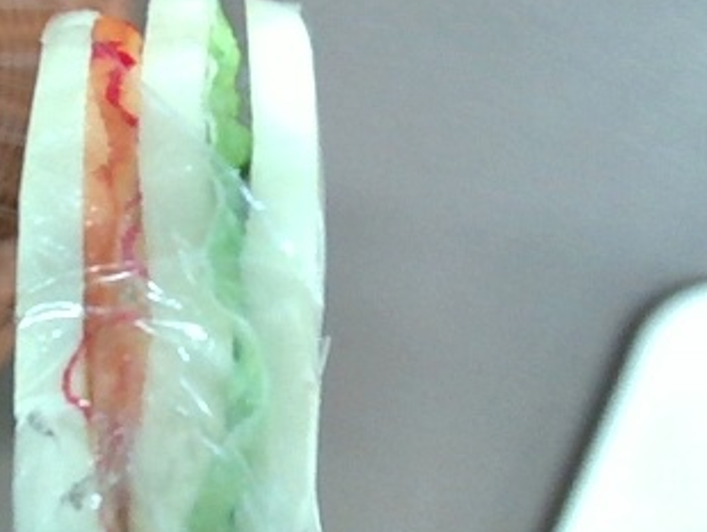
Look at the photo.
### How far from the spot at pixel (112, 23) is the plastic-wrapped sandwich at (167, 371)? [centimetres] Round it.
7 centimetres

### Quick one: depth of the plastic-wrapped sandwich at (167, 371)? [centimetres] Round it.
12 centimetres

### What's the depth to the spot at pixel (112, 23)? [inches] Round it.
6 inches

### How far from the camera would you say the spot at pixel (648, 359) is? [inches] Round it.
13 inches

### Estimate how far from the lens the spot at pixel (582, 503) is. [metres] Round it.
0.35 metres

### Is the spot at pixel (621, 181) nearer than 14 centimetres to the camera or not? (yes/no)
No

